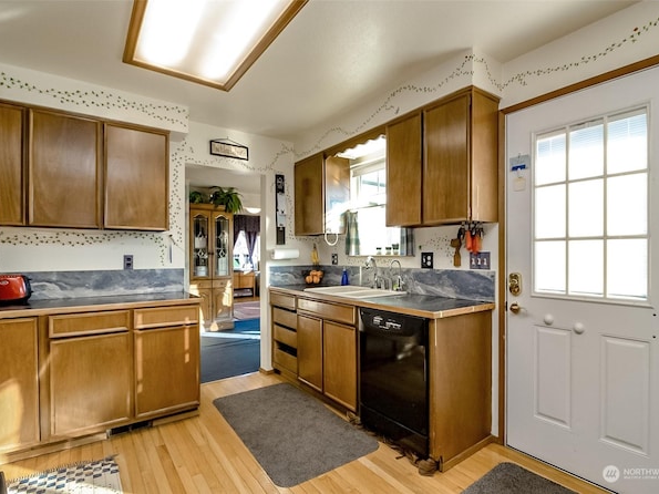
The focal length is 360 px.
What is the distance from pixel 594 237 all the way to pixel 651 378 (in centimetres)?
72

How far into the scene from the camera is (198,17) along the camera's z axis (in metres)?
1.92

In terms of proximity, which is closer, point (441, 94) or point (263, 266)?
point (441, 94)

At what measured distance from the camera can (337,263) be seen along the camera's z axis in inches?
149

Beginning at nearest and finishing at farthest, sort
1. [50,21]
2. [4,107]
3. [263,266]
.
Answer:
[50,21]
[4,107]
[263,266]

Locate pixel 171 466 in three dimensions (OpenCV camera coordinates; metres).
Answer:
(-0.92, 1.28, 2.12)

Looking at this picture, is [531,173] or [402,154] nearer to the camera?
[531,173]

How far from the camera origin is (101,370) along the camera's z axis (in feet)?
7.95

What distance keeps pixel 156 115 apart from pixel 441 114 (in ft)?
7.14

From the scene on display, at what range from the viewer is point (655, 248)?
1735 millimetres

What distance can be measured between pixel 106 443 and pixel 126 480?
530 millimetres

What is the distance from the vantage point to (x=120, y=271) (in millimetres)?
2939

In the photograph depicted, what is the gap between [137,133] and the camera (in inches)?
111

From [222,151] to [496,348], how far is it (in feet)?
9.43

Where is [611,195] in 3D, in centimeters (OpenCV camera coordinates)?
(146, -27, 188)

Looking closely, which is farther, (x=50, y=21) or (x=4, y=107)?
(x=4, y=107)

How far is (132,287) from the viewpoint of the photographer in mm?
2985

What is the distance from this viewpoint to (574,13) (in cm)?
185

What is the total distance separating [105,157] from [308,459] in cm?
249

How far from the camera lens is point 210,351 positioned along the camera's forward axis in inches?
179

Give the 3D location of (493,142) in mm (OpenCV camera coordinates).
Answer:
(1049, -669, 2322)

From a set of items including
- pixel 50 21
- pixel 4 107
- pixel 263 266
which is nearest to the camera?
pixel 50 21

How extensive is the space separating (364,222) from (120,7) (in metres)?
2.38
